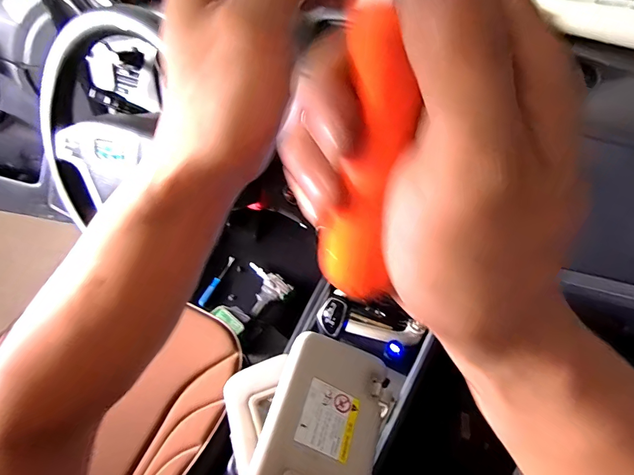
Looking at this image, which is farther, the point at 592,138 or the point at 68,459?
the point at 592,138

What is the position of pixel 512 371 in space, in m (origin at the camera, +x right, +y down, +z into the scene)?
(0.068, 0.047, 0.135)

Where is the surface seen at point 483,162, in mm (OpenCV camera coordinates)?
(41, -19, 95)

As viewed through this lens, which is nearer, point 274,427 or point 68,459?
point 68,459

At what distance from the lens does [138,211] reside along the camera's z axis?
0.195 m

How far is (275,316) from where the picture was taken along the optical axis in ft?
3.818

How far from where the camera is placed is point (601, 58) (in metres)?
0.554

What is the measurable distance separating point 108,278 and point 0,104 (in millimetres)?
1127

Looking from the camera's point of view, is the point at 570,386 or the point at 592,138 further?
the point at 592,138

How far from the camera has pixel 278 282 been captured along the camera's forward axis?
1167 mm

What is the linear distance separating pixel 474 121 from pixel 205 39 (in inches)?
4.33

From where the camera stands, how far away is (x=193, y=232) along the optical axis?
0.698 ft

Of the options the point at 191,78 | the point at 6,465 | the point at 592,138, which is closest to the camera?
the point at 191,78

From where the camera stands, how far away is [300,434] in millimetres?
519

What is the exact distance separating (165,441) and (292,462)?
0.832 ft

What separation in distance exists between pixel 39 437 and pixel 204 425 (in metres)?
0.393

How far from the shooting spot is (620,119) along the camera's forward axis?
18.87 inches

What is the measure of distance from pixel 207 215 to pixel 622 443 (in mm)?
200

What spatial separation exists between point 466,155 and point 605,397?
0.106 metres

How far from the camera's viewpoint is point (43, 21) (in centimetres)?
88.0

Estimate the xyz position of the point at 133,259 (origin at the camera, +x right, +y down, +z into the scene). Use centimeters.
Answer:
(-10.1, 1.2, 21.4)

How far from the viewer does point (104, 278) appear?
0.717ft

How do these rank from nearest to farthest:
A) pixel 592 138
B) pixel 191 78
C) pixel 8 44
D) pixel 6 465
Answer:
pixel 191 78
pixel 6 465
pixel 592 138
pixel 8 44
